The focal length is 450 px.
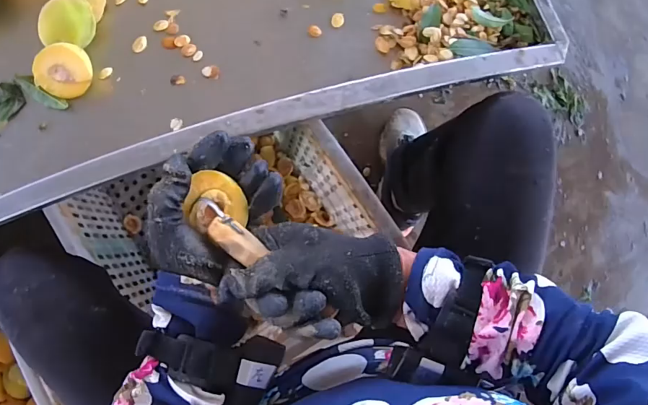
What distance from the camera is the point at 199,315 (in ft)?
1.02

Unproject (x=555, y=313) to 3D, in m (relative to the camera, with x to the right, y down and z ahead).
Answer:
(0.171, 0.076, 0.285)

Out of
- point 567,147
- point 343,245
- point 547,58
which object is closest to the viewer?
point 343,245

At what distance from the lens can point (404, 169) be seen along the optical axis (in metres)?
0.69

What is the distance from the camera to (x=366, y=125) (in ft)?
2.88

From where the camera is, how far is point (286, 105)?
0.37 m

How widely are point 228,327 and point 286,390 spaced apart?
0.09 meters

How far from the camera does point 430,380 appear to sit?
313 millimetres

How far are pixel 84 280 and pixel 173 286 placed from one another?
5.01 inches

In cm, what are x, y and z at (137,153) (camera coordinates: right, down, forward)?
(-15.4, -4.3, 34.6)

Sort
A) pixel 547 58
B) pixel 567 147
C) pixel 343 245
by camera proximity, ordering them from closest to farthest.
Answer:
1. pixel 343 245
2. pixel 547 58
3. pixel 567 147

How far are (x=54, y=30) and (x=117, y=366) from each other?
0.34 meters

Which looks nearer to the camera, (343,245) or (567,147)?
(343,245)

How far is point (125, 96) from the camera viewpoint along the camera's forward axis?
16.01 inches

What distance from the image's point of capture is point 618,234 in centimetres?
97.2

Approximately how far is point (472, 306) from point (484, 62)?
238 millimetres

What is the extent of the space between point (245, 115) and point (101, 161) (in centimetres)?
12.7

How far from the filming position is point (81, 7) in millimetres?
365

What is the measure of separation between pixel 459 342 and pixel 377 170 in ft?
1.91

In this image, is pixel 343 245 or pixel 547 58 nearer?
pixel 343 245

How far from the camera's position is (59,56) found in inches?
13.96

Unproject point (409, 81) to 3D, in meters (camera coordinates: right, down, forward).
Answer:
(0.079, -0.110, 0.389)
